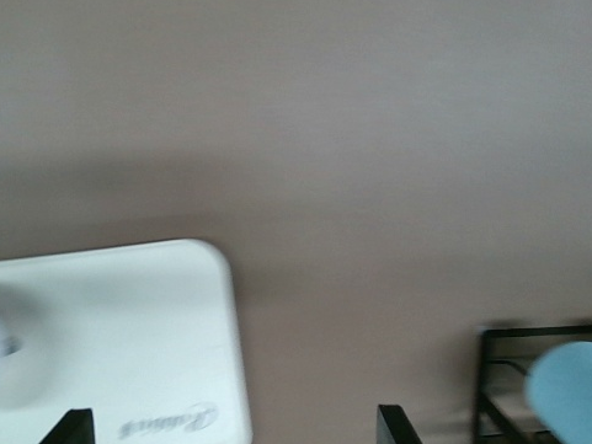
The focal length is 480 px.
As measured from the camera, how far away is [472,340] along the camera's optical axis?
0.445 meters

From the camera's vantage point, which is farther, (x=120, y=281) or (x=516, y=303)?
(x=516, y=303)

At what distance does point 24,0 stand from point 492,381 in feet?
1.683

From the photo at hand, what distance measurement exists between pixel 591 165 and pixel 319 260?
24.8cm

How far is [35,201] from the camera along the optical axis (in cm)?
37.7

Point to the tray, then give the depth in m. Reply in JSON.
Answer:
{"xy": [116, 353], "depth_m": 0.408}

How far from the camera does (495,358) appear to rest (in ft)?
1.469

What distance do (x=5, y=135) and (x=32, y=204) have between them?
0.189 feet

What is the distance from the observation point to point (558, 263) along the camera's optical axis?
0.439 meters

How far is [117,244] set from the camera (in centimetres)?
39.1

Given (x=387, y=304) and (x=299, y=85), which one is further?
(x=387, y=304)

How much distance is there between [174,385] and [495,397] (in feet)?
0.993

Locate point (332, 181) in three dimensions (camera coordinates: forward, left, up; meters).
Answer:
(0.402, -0.030, 0.034)

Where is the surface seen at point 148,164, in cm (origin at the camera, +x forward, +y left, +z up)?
(38.2, 12.0, 4.7)

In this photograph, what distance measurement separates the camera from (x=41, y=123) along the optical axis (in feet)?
1.201

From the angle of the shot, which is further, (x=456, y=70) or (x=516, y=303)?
(x=516, y=303)

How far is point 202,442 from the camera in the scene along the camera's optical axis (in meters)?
0.433

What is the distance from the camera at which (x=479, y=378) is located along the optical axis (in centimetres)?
45.0
